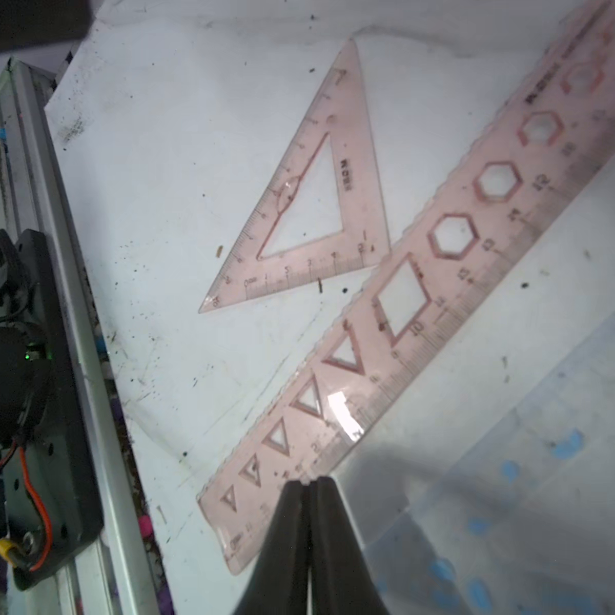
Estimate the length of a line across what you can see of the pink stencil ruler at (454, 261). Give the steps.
Real size ~ 3.1 cm
Opposite edges: (412, 224), (489, 292)
Apparent size = sqrt((489 - 412)**2 + (292 - 224)**2) = 103 px
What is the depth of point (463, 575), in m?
0.092
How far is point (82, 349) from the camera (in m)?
0.200
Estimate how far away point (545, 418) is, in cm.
8.8
